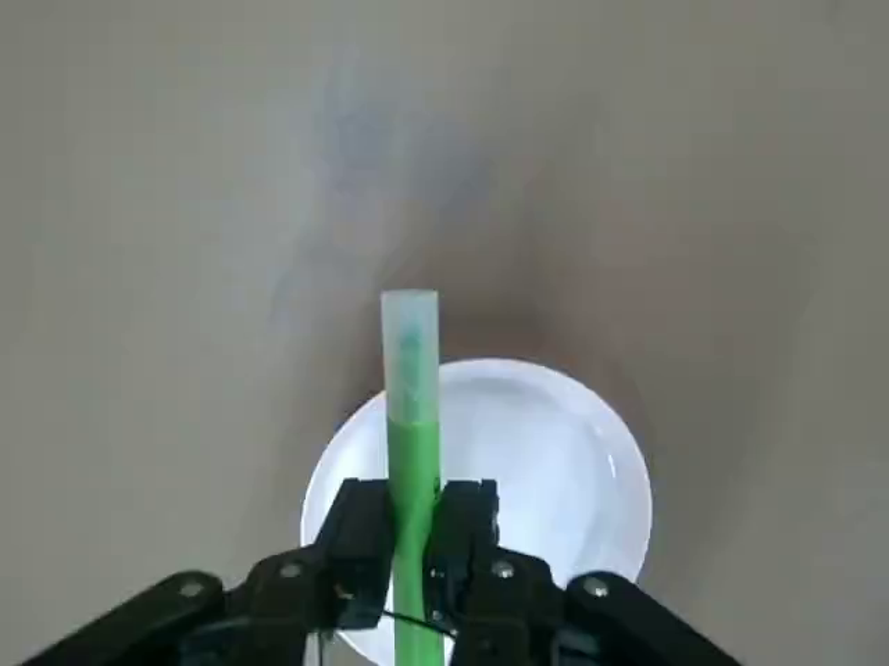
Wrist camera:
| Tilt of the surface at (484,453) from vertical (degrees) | 88° |
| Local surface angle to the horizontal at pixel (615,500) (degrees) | 21° |
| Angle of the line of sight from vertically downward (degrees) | 11° |
